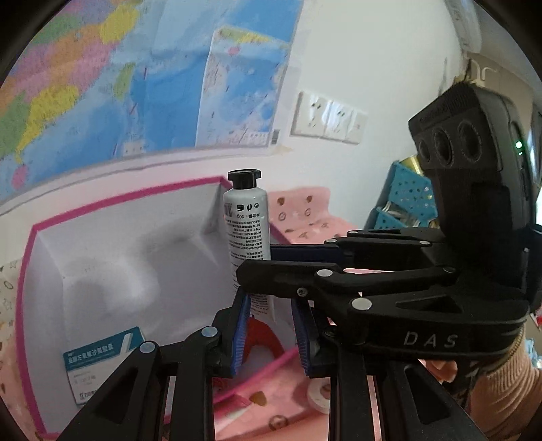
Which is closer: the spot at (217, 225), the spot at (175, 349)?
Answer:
The spot at (175, 349).
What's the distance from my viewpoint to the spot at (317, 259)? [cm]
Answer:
12.5 cm.
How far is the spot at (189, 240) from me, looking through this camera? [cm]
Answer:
32.1 cm.
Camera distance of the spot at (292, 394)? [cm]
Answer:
18.5 cm.
